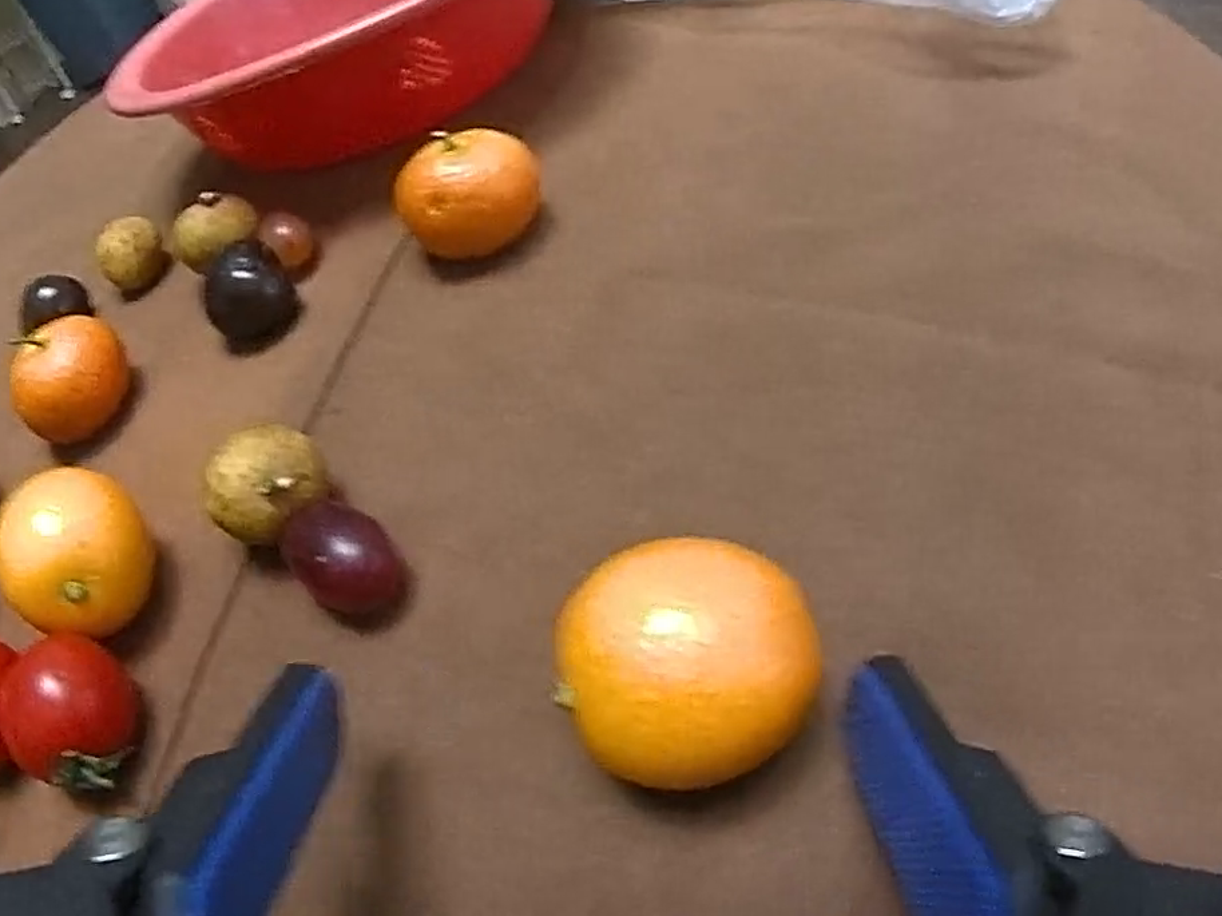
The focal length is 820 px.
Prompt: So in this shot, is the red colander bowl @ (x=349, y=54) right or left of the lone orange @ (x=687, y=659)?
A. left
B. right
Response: A. left

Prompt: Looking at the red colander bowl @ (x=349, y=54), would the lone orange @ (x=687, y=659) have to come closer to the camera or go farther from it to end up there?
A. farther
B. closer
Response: A. farther

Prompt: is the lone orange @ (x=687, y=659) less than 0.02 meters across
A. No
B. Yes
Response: A. No

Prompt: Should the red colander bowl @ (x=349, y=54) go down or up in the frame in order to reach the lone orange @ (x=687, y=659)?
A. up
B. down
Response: B. down

